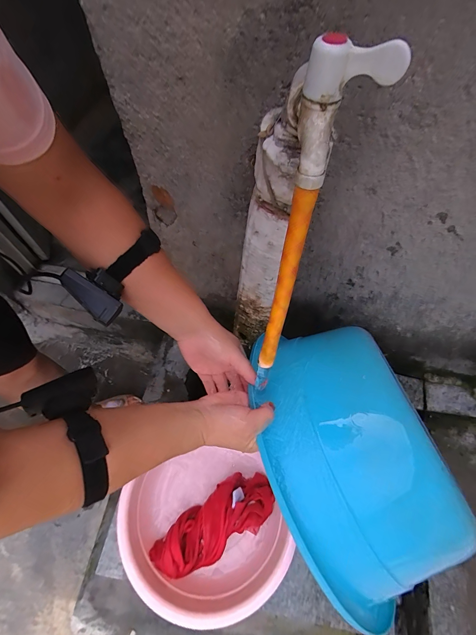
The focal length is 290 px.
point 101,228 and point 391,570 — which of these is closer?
point 101,228

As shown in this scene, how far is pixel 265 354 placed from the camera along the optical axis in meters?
0.34

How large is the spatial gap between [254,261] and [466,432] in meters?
0.89

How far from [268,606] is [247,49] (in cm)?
91.7

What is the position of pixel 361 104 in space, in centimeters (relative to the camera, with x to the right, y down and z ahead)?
(13.0, -22.4, 30.4)

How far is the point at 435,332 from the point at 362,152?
0.53m

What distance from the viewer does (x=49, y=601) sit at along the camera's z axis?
0.74m

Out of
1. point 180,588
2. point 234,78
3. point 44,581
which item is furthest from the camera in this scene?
point 44,581

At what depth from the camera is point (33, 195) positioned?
0.27 metres

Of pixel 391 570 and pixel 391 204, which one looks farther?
pixel 391 204

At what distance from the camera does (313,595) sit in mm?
611

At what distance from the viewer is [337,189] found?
39.6 cm

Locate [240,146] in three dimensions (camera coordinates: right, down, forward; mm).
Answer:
(3, -215, 364)

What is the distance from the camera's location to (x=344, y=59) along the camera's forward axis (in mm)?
178

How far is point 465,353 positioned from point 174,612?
87.2cm

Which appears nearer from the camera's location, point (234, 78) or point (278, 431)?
point (234, 78)

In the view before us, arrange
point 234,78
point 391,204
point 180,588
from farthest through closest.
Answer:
point 180,588 → point 391,204 → point 234,78

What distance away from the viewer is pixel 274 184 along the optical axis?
1.012ft

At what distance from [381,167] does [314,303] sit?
344mm

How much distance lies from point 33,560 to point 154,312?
0.89 meters

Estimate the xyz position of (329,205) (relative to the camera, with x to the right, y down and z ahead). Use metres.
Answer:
(0.134, -0.164, 0.422)

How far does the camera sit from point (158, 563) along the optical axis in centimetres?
57.0

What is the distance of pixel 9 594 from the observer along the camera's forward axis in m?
0.74
